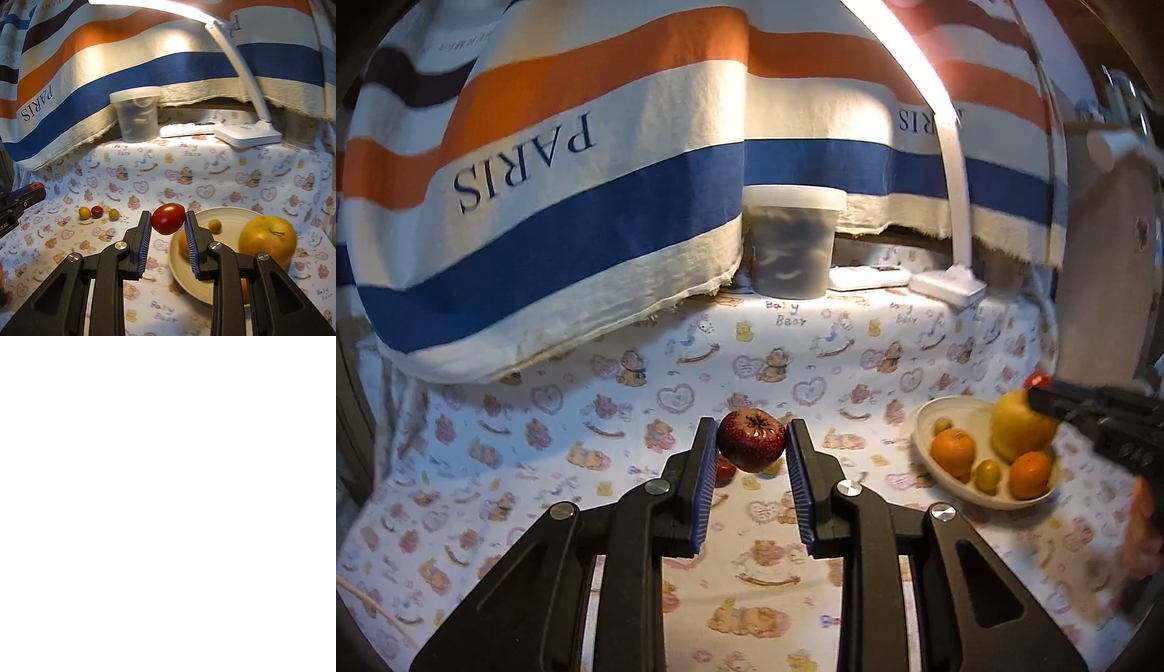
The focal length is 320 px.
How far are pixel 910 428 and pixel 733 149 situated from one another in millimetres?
345

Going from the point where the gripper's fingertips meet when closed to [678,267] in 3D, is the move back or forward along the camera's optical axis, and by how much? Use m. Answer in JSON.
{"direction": "forward", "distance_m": 0.094}

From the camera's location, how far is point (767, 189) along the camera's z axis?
25.2cm

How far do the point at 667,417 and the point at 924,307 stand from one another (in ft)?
0.968

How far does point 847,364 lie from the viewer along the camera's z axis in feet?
1.031

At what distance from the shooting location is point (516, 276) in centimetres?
18.9

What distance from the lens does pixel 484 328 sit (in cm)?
18.7

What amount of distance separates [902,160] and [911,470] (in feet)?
1.276

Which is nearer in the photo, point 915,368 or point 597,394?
point 597,394

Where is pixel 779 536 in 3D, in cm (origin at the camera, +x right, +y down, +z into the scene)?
(2.4, 14.5, 20.8)

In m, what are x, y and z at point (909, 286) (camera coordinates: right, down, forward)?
(0.199, -0.073, 0.352)

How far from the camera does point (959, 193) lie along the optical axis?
28.9 centimetres

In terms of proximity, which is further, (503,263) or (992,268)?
(992,268)

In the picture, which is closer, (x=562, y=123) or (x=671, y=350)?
(x=562, y=123)

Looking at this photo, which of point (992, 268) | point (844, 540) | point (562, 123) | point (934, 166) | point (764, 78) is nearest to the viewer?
point (844, 540)

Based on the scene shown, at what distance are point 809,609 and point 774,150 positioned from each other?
0.413m

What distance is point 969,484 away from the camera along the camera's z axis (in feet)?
0.760

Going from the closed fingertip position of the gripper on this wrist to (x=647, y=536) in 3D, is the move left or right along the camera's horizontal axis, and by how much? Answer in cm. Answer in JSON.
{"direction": "left", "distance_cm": 2.2}

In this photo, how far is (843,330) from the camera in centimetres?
29.6

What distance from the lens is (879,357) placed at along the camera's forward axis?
31.8 cm

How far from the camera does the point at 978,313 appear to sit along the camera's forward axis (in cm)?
32.9

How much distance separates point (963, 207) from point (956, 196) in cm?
1.5

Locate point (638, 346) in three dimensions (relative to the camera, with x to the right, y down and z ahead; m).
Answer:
(-0.096, 0.001, 0.267)

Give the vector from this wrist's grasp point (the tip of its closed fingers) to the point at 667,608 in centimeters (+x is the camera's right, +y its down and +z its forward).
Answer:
(-5.1, 13.3, 1.6)

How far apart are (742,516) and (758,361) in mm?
139

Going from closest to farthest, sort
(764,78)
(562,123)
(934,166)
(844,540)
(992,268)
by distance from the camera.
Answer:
(844,540) < (562,123) < (764,78) < (934,166) < (992,268)

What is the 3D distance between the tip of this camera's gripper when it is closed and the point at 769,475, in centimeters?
16.8
